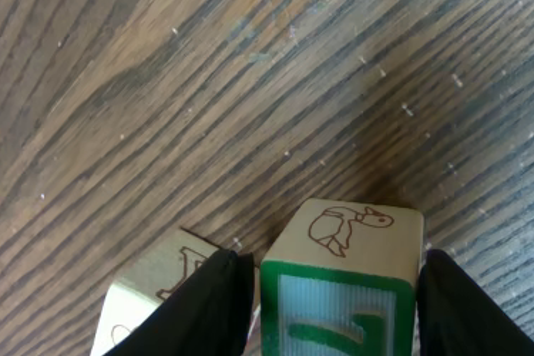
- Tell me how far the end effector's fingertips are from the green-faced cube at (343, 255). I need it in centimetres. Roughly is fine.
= 1
